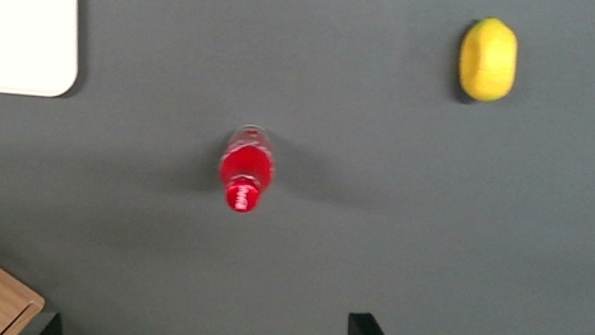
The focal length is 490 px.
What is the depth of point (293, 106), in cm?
56.4
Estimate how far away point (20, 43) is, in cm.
56.9
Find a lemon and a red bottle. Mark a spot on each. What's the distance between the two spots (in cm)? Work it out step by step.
Lemon: pixel (488, 58), depth: about 49.1 cm
Red bottle: pixel (247, 163), depth: about 44.1 cm
Difference in the image plane: about 27.0 cm
Depth difference = 49.1 - 44.1 = 5.0 cm
Distance = sqrt(difference in the image plane^2 + depth difference^2) = sqrt(27.0^2 + 5.0^2) = 27.5 cm
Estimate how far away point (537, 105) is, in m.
0.542
